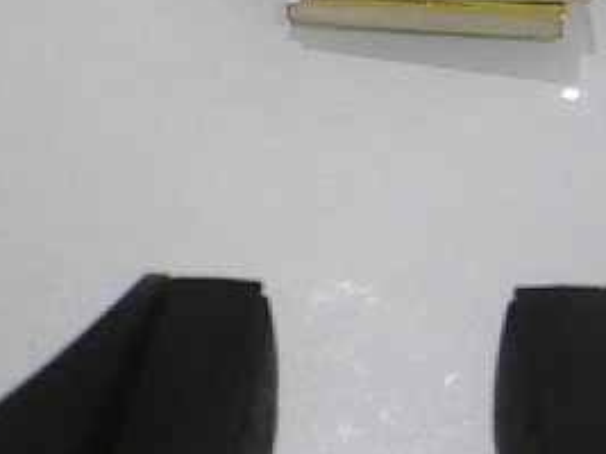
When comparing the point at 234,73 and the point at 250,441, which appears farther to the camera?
the point at 234,73

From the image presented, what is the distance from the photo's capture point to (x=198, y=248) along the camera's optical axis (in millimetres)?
491

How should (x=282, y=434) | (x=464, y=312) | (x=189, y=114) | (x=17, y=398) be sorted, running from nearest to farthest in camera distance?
(x=17, y=398) → (x=282, y=434) → (x=464, y=312) → (x=189, y=114)

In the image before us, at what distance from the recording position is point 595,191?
50.6 cm

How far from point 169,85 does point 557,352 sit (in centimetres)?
49.6

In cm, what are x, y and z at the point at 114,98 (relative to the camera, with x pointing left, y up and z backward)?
(9.6, 6.6, -57.4)

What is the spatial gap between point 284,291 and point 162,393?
374 mm

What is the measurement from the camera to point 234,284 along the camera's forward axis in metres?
0.116

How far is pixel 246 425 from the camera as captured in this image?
3.74 inches

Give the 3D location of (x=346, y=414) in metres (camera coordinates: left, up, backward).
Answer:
(-0.016, -0.069, -0.425)

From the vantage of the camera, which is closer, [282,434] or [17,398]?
[17,398]

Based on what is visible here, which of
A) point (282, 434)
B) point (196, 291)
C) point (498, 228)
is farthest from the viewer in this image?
point (498, 228)

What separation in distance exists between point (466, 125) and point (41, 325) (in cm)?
22.0

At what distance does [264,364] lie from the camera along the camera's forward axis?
105 mm

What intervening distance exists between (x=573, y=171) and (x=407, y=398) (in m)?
0.154

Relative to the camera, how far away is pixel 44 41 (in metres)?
0.612

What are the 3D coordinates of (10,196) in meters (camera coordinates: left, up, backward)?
(0.133, 0.015, -0.522)

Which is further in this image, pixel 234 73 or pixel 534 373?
pixel 234 73

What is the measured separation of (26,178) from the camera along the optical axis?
0.531 meters

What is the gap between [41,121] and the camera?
562mm

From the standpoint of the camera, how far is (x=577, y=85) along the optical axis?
1.858 ft

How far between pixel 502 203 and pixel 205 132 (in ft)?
0.494
